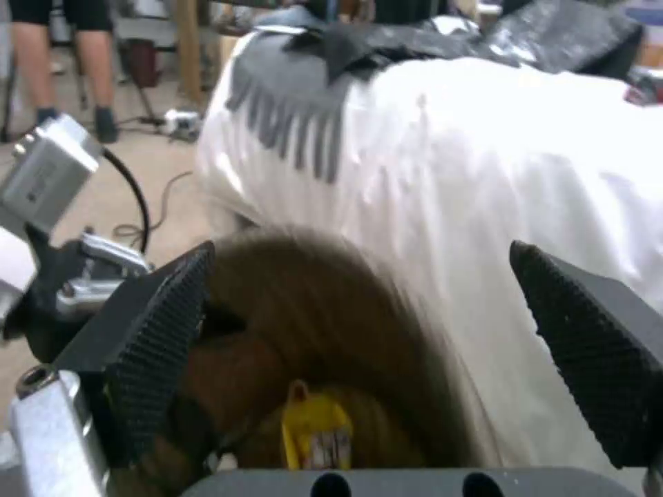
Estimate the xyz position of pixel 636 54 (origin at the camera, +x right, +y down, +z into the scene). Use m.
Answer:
(0.468, -0.223, 0.508)

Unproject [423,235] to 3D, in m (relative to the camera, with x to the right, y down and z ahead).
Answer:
(0.109, -0.010, 0.396)

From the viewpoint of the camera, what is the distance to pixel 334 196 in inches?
21.06

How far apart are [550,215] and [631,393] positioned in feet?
0.839

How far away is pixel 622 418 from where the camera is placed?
0.075 metres

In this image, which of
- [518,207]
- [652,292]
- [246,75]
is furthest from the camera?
[246,75]

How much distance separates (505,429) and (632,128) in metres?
0.234

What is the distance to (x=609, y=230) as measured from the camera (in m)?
0.256

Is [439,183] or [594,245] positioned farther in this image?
[439,183]

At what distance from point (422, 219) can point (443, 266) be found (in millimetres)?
50

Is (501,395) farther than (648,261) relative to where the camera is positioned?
Yes

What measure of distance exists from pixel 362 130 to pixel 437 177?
145 millimetres

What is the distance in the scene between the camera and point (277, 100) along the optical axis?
670 mm

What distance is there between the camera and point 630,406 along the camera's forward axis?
7.2cm

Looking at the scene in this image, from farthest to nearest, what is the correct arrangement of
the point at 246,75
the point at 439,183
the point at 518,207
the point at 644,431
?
1. the point at 246,75
2. the point at 439,183
3. the point at 518,207
4. the point at 644,431

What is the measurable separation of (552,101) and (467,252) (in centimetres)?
13.7

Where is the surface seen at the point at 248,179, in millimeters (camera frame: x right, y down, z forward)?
(-196, -120, 792)

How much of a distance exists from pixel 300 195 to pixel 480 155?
352 mm

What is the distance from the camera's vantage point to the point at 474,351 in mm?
352

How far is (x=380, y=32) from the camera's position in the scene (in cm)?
49.5

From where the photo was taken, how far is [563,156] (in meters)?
0.287

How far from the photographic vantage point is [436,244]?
380 mm

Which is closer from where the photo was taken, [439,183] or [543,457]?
[543,457]
